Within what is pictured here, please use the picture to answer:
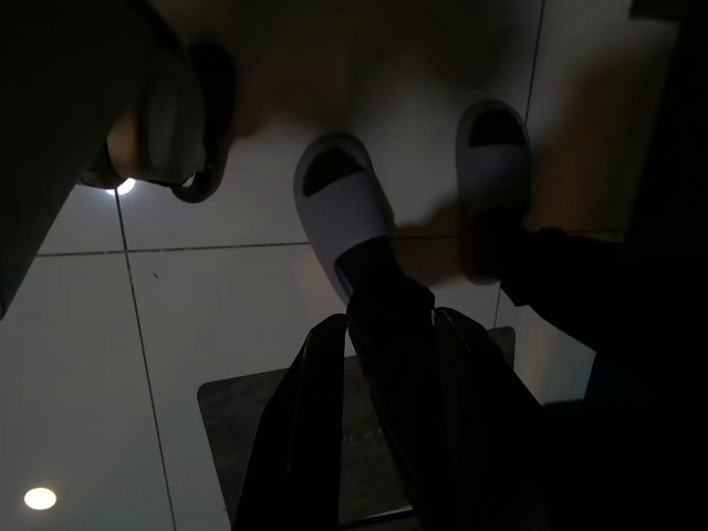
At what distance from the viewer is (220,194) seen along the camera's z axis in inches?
22.04

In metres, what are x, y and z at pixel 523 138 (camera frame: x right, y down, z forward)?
(0.221, -0.155, 0.584)

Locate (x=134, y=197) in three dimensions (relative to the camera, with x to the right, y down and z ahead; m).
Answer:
(-0.270, -0.073, 0.546)

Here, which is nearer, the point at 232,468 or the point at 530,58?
the point at 530,58

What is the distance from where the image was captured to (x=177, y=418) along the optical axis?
669mm

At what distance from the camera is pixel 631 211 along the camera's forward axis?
0.683m

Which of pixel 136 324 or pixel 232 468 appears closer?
pixel 136 324

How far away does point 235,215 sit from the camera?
571 millimetres

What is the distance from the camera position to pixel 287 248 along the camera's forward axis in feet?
1.961

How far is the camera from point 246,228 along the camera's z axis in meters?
0.579

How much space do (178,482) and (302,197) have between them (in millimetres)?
510

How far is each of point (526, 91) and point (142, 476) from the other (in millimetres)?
792

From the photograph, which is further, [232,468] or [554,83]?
[232,468]

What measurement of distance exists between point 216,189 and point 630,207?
0.604m

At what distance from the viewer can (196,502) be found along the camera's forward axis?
0.733 metres

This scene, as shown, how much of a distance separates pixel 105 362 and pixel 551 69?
71.4cm

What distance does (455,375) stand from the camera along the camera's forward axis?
8.6cm

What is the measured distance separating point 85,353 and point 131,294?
0.355 feet

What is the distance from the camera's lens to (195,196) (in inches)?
20.46

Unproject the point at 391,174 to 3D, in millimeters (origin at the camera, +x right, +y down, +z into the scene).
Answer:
(48, -108, 585)

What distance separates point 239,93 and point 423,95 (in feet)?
0.731
